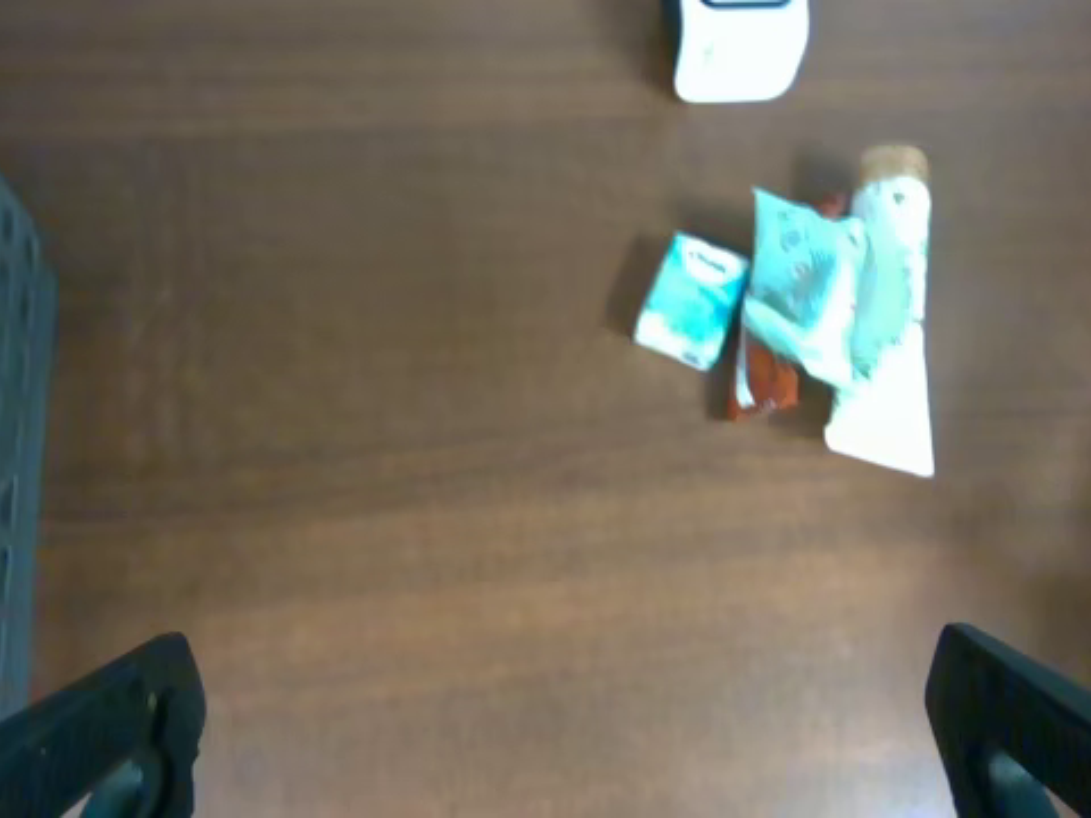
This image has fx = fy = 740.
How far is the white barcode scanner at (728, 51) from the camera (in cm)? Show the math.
Actual size ≈ 9.1 cm
Endpoints: (678, 51), (803, 51)
Size in pixels = 803 − 678 = 125 px
Distance from the camera = focal length × actual size / size in pixels = 740 × 9.1 / 125 = 53.9 cm
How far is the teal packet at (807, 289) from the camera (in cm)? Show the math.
Actual size ≈ 6.4 cm
Endpoints: (750, 283), (856, 295)
Size in pixels = √((856 − 750)² + (295 − 283)²) = 107 px
Distance from the camera = focal length × actual size / size in pixels = 740 × 6.4 / 107 = 44.3 cm
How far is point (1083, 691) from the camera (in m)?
0.072
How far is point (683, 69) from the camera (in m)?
0.521
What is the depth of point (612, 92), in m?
0.551
